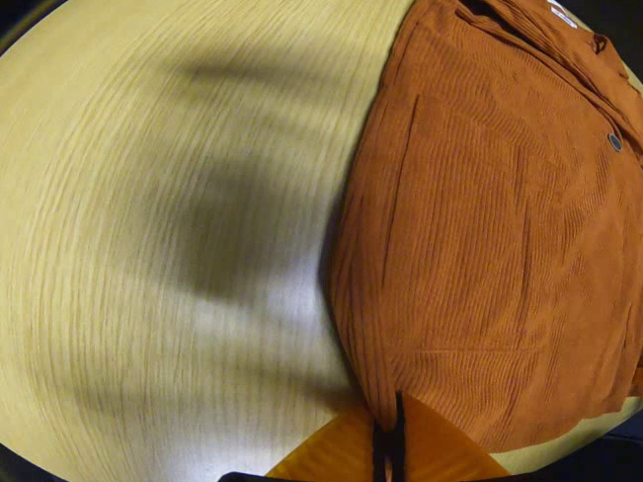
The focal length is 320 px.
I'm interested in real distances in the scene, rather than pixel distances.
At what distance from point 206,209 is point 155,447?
13.3 cm

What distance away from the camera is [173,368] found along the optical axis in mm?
115

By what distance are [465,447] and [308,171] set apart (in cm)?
13.4

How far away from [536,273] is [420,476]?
141 mm

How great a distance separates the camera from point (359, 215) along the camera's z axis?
0.13 m

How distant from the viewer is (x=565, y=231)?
6.16 inches

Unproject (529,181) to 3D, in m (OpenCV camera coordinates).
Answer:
(0.117, -0.044, 0.151)

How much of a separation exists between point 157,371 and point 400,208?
13.4 centimetres

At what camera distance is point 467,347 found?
136 mm

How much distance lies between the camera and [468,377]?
13.5 cm

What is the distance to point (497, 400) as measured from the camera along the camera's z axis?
139 mm

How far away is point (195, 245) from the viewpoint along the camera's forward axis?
12.0cm

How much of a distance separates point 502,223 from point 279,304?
119 mm

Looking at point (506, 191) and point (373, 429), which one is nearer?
point (373, 429)

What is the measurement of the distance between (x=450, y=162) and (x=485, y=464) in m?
0.15

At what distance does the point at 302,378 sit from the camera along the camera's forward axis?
12.7 centimetres

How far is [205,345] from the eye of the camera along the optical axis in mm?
119

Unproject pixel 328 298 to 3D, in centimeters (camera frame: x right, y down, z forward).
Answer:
(0.3, 2.7, 13.1)

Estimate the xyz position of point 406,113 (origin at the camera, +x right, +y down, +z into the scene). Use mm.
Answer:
(37, -71, 138)

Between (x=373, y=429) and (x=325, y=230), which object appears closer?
(x=373, y=429)
